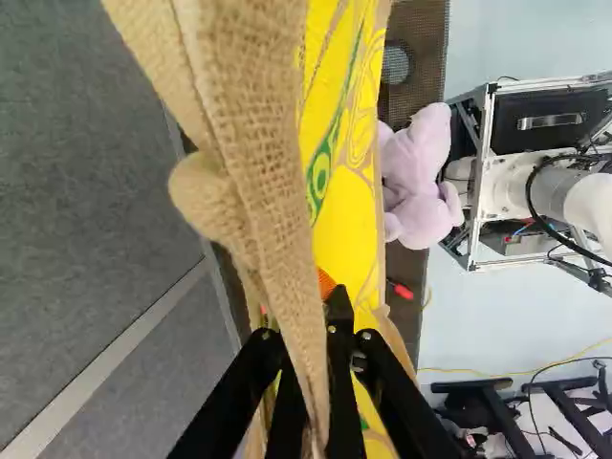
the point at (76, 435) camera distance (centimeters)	30.3
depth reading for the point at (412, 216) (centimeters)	44.5
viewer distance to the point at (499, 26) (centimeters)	92.0
